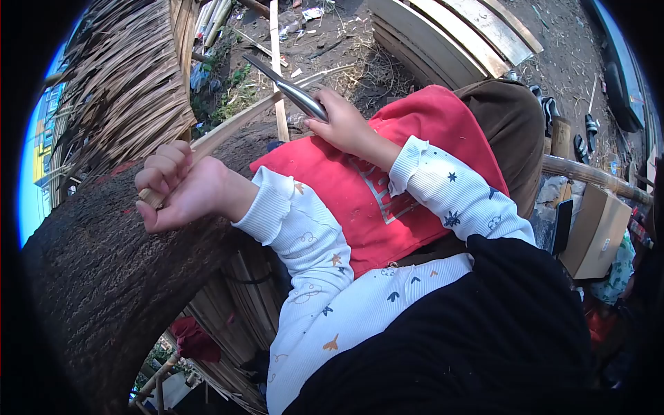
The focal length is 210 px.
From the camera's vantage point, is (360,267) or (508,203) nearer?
(508,203)

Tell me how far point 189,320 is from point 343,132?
1028 mm

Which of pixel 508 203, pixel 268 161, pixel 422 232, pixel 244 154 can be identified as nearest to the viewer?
pixel 508 203

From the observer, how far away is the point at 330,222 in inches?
12.38

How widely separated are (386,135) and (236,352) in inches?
39.03

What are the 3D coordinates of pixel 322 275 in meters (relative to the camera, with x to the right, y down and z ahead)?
(-0.035, 0.105, 0.308)

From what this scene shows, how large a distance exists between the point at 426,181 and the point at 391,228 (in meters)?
0.14

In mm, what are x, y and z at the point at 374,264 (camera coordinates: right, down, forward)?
(54, 111, 390)

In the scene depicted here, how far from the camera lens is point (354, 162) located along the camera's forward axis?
35.8 centimetres

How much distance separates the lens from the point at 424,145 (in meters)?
0.28

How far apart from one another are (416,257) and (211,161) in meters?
0.36

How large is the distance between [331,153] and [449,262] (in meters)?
0.26

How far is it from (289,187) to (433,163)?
7.97 inches

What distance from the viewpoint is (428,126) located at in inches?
11.68

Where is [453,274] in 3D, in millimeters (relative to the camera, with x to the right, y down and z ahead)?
(145, 93, 250)

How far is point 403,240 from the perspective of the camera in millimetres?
386

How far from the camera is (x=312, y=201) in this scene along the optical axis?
0.31m

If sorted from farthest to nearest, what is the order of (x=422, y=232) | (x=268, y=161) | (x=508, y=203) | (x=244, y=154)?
(x=244, y=154) > (x=422, y=232) > (x=268, y=161) > (x=508, y=203)

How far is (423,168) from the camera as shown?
0.907ft

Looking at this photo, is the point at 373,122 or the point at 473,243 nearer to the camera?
the point at 473,243

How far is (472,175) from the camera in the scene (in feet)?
0.84

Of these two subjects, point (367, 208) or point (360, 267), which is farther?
point (360, 267)

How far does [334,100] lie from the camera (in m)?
0.29
